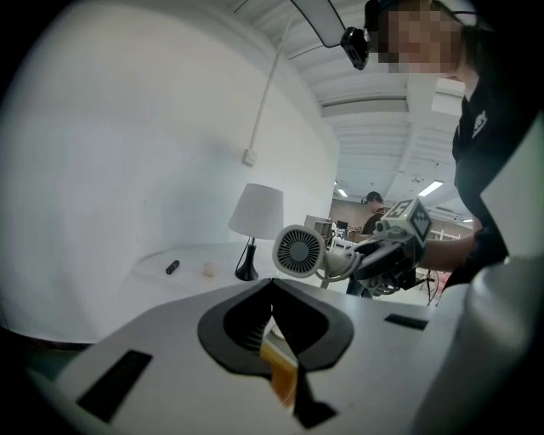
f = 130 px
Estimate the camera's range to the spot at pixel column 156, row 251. 20.4 in from the camera.
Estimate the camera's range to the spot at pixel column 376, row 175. 112.6 in from the camera.
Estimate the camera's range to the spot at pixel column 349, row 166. 117.9 in from the camera.
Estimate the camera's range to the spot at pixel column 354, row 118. 51.0 in from the camera.
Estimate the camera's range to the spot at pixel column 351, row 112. 48.5 in from the camera.
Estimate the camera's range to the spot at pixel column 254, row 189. 16.7 in from the camera.
